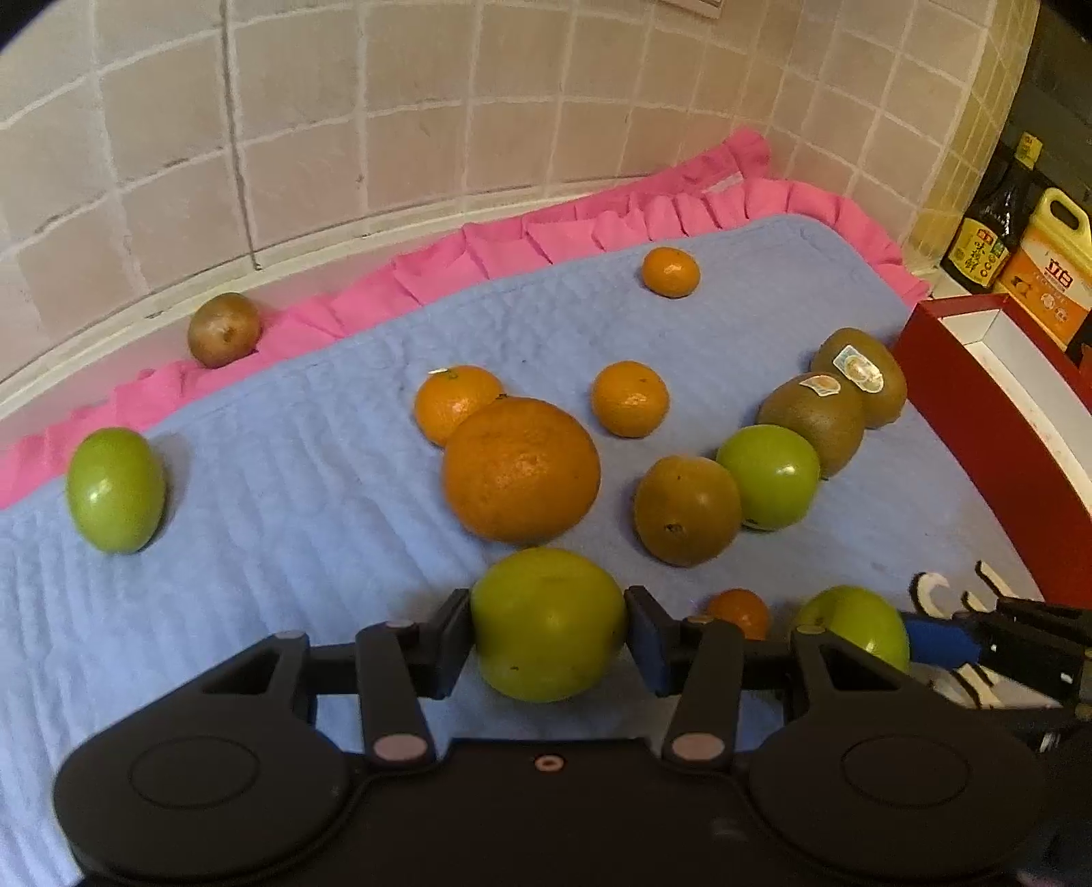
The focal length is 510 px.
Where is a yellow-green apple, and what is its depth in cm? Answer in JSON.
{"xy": [548, 623], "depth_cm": 12.7}
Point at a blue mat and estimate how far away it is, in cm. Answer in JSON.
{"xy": [287, 492], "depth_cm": 19.4}
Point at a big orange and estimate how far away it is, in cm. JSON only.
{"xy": [521, 469], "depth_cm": 16.9}
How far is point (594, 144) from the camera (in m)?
0.341
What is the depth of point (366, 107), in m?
0.225
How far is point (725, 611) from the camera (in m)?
0.175
